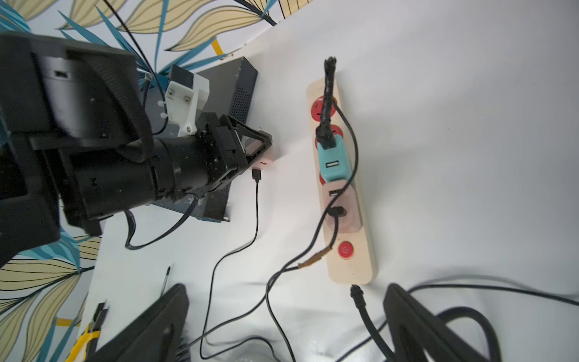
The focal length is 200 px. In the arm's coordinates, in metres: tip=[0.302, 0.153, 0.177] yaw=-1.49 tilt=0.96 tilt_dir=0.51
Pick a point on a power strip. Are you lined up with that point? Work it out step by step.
Power strip: at (350, 257)
Spot straight below the gripper: (356, 278)
Offset right in the picture: about -0.003 m
Offset up in the picture: about 0.018 m
Picture right, in the arm's axes = (cos(yaw), sin(yaw)) = (cos(-1.49), sin(-1.49)) = (0.081, -0.997)
Picture up, in the arm's axes = (-sin(yaw), cos(yaw)) = (0.997, 0.081)
Move = offset right * picture right + offset up * picture up = -0.003 * (0.081, -0.997) + 0.018 * (0.997, 0.081) = (0.018, 0.004) m
New position = tip + move = (0.302, 0.153) + (0.018, 0.004) = (0.320, 0.157) m
Distance to move = sqrt(0.018^2 + 0.004^2) = 0.018 m
Lined up (within 0.02 m)? 0.018 < 0.02, so yes
